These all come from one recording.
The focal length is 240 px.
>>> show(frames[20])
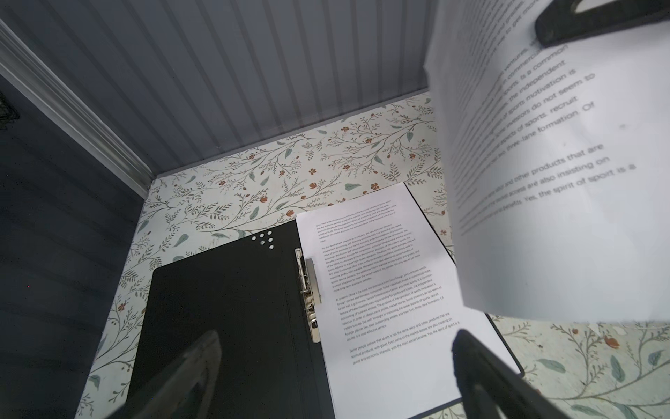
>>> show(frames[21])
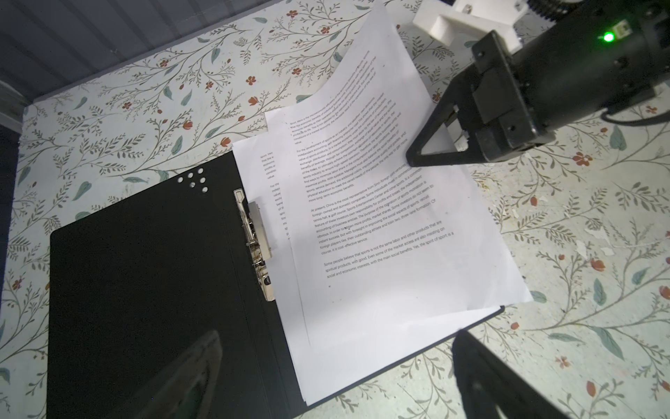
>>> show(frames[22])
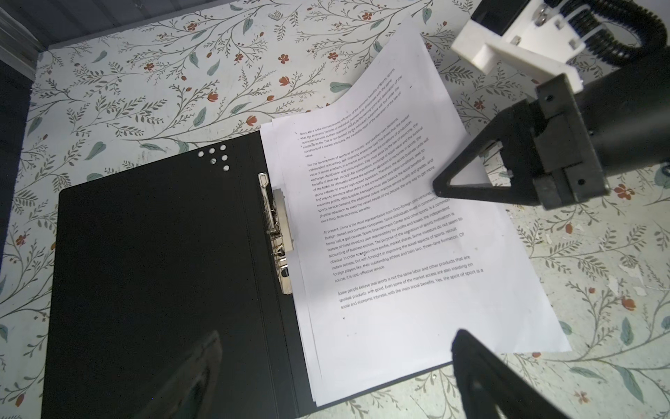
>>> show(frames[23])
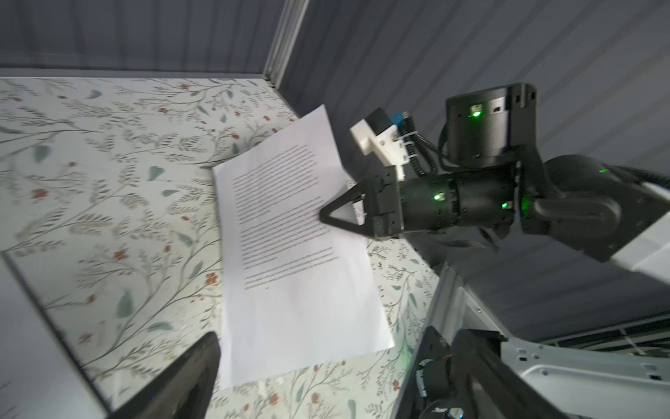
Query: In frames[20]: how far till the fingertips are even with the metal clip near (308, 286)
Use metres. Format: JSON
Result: {"answer_m": 0.208}
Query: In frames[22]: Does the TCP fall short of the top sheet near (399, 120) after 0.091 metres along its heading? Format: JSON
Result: {"answer": true}
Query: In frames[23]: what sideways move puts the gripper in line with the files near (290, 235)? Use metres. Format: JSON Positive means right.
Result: {"right_m": -0.056}
